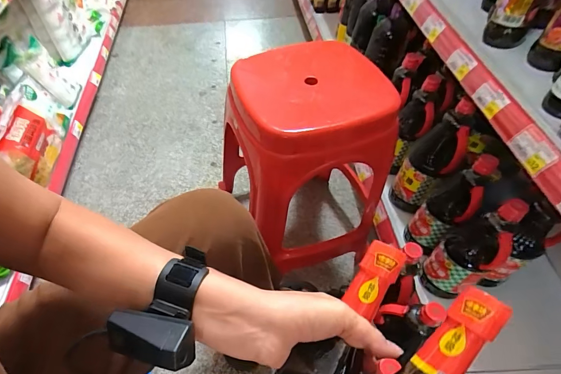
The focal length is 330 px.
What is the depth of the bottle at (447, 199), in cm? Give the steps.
Opposite edges: (405, 240), (499, 163)
True span ~ 25.3 cm
Span in the image = sqrt((499 - 405)**2 + (240 - 163)**2) = 122 px
Depth = focal length * true span / span in the image = 330 * 25.3 / 122 = 68.4 cm
